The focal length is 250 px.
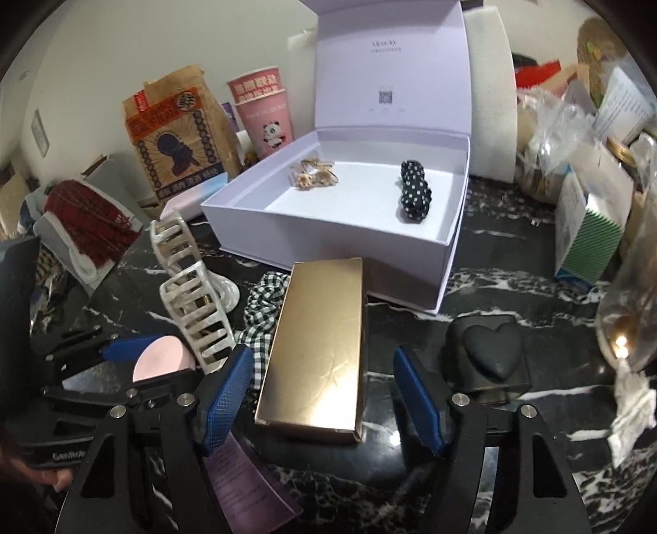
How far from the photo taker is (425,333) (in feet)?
0.50

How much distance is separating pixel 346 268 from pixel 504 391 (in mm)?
112

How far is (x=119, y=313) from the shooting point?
0.23 meters

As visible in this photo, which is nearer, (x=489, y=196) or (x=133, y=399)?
(x=133, y=399)

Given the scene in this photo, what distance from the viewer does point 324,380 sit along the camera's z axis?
0.344ft

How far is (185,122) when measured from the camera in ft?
0.98

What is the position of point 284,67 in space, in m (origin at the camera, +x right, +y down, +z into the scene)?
(-0.067, -0.360, 0.311)

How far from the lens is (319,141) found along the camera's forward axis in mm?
347

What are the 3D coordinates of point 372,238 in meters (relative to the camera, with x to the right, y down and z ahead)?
(0.028, -0.024, 0.142)

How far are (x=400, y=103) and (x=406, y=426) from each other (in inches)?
13.43

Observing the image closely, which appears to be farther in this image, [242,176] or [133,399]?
[242,176]

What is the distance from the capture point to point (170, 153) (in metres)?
0.33

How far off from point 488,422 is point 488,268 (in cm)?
14.7

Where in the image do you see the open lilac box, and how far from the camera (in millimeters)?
(349, 242), 154 millimeters

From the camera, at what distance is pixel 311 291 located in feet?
0.47

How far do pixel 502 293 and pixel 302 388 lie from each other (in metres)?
0.16

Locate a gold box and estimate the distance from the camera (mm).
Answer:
(318, 345), 118 mm

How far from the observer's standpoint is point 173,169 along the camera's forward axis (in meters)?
0.35
